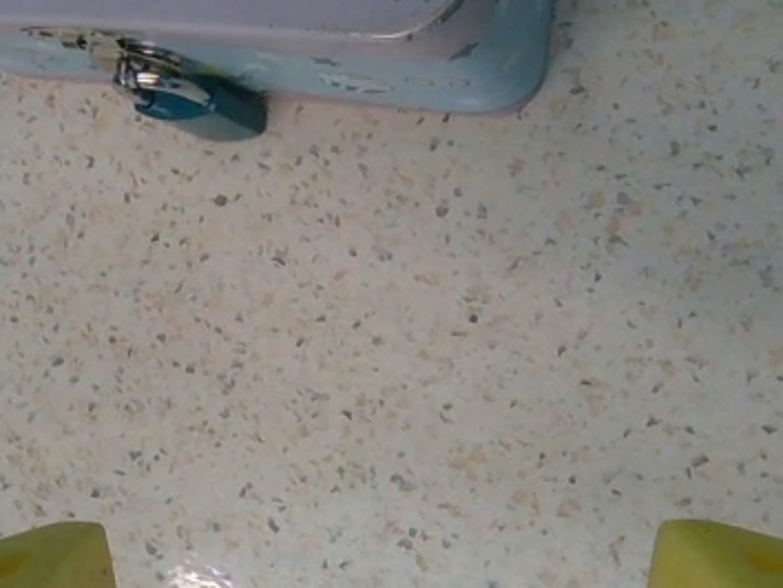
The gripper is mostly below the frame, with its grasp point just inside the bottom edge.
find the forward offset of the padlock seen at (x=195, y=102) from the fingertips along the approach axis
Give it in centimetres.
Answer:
About 13.4 centimetres
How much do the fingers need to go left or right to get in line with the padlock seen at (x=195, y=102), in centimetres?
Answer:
Left by 4.3 centimetres
